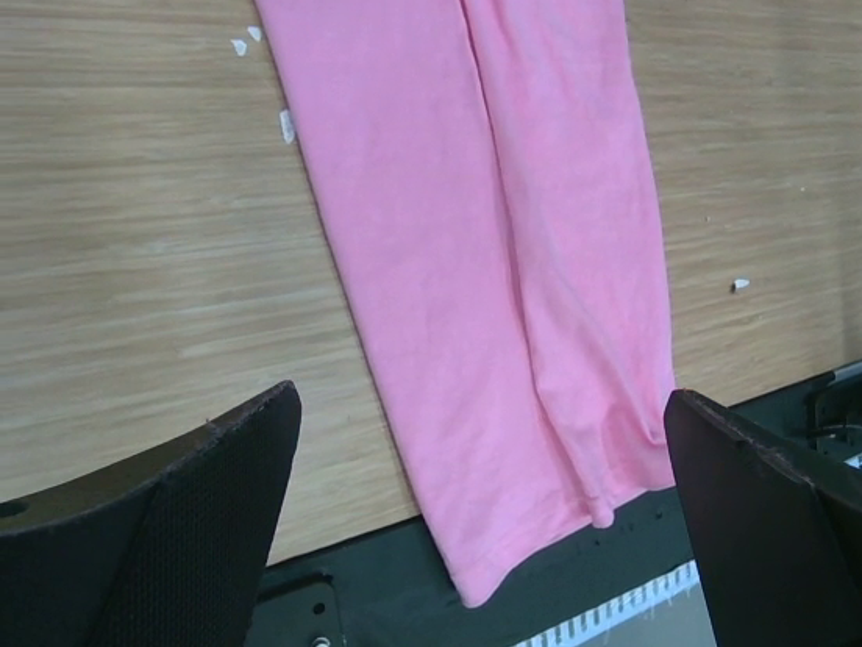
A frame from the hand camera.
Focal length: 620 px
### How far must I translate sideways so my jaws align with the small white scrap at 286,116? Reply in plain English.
The sideways correction needed to align the end effector with the small white scrap at 286,116 is 10.3 cm left.

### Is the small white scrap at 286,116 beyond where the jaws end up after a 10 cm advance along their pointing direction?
Yes.

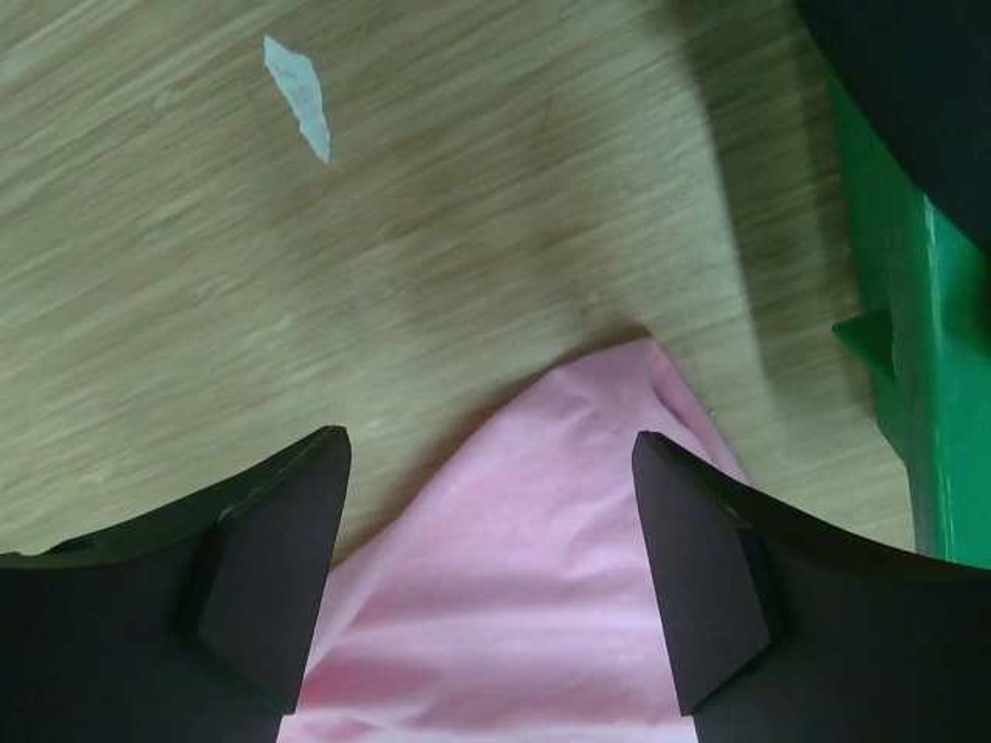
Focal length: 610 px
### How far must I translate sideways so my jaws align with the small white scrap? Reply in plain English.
The sideways correction needed to align the end effector with the small white scrap is 4.8 cm left.

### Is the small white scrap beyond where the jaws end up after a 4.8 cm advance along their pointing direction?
Yes.

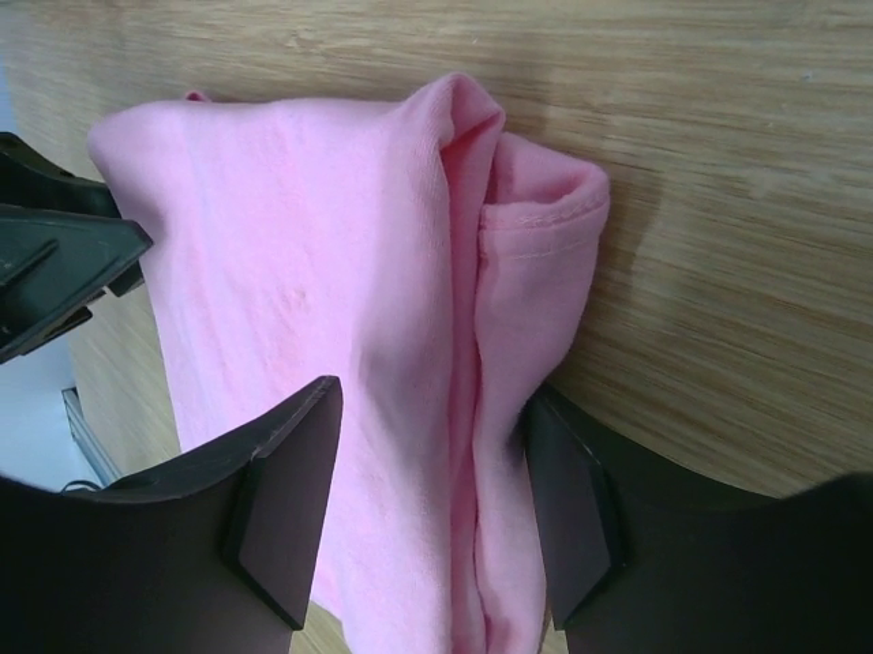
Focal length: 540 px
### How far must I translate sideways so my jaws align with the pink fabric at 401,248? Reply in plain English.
The sideways correction needed to align the end effector with the pink fabric is 0.5 cm left.

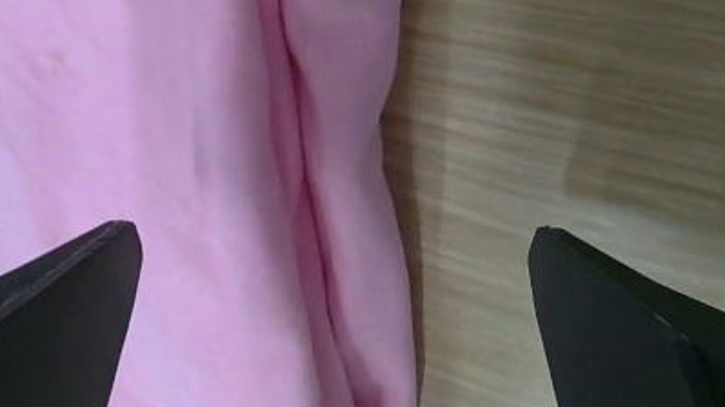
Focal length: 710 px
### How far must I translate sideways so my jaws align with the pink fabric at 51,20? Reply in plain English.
The sideways correction needed to align the end effector with the pink fabric is 7.0 cm left.

